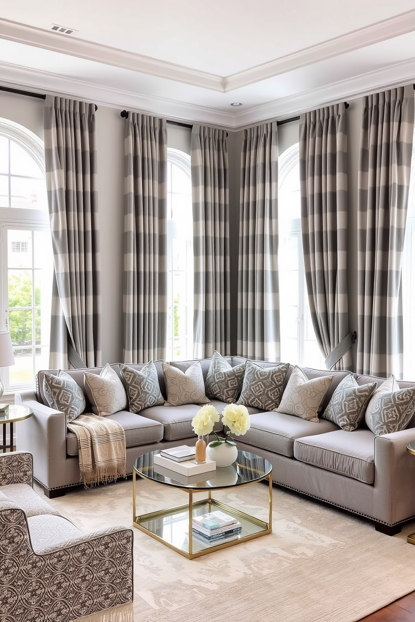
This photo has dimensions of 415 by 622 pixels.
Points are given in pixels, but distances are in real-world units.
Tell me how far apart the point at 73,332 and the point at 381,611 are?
11.4 feet

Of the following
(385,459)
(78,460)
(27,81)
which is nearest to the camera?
(385,459)

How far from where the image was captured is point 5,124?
200 inches

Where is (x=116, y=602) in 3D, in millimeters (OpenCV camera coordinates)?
(-358, 1143, 2232)

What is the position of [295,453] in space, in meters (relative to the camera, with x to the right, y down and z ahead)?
(0.64, 1.03, 4.12)

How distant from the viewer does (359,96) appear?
16.8 ft

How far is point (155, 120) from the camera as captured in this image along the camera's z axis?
5.79m

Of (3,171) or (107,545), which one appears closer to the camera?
(107,545)

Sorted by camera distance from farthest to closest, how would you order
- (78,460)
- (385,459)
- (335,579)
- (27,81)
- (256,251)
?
(256,251)
(27,81)
(78,460)
(385,459)
(335,579)

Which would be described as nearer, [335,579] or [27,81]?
[335,579]

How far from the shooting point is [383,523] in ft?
11.6

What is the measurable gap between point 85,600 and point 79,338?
129 inches

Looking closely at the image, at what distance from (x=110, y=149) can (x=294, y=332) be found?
8.73 feet

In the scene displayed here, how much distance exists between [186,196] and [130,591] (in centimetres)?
476

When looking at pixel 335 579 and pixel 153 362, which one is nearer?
pixel 335 579

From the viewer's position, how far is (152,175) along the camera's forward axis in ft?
18.9

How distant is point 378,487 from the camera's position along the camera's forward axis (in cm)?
352

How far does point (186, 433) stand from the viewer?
4.74m

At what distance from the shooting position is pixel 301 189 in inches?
219

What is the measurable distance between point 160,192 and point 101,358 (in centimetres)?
180

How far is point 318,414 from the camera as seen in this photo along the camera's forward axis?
4.68 m

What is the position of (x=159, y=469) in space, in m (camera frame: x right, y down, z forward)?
(-0.30, 0.98, 3.53)

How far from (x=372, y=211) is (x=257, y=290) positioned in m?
1.60
